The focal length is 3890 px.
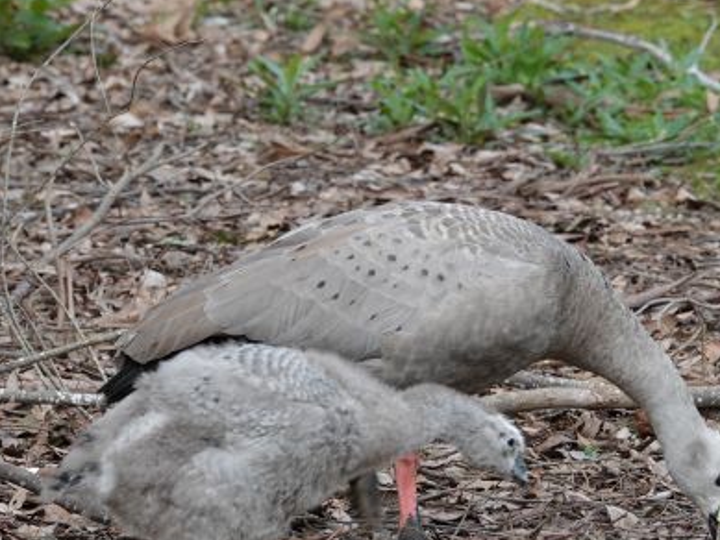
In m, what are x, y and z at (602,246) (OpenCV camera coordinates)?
(1.17, -0.11, 18.75)

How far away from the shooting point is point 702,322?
17.1 metres

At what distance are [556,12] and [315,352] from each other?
14.0 m

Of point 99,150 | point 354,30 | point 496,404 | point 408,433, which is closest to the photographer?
point 408,433

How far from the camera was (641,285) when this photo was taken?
17.9 meters

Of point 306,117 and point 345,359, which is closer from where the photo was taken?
point 345,359

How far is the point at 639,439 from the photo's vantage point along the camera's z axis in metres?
15.4

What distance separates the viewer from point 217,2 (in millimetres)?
26024

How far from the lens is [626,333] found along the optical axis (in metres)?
13.9

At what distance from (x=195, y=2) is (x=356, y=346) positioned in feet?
40.7

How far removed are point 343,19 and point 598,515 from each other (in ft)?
38.9

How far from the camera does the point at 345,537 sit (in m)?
13.8

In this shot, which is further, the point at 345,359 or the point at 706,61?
the point at 706,61

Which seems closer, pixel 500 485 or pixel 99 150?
pixel 500 485

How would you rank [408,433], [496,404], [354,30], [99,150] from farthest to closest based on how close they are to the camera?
[354,30]
[99,150]
[496,404]
[408,433]

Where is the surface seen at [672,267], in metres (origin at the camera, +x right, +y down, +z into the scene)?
(1.48, -0.01, 18.39)

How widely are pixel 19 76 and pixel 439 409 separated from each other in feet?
38.4

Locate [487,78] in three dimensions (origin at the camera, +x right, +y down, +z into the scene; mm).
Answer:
(726, -1088, 22139)

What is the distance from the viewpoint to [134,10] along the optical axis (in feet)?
84.6

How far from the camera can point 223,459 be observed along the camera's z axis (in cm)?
1130

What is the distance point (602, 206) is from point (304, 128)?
2732mm

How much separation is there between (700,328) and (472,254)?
12.3 feet

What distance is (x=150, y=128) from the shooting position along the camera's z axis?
21.7m
